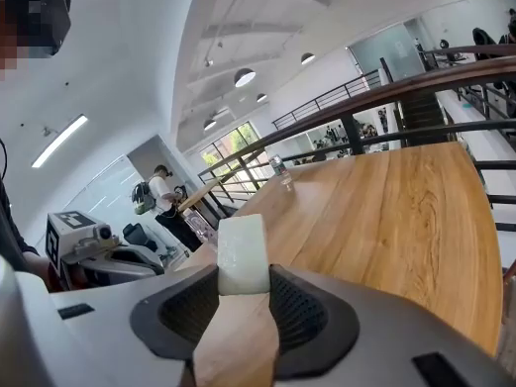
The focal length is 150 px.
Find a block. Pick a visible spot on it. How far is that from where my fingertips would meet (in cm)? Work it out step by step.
Where the fingertips would meet: at (235, 263), depth: about 10.7 cm
Block: at (242, 242), depth: about 10.6 cm
Forward = object depth - fingertip depth = 10.6 - 10.7 = -0.1 cm
Right of the fingertips: about 0.5 cm
Down from the fingertips: about -1.7 cm
Straight-line distance = sqrt(forward^2 + right^2 + down^2) = sqrt((-0.1)^2 + 0.5^2 + (-1.7)^2) = 1.8 cm
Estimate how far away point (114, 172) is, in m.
2.523
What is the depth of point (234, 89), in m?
4.750
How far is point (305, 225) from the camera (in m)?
0.465
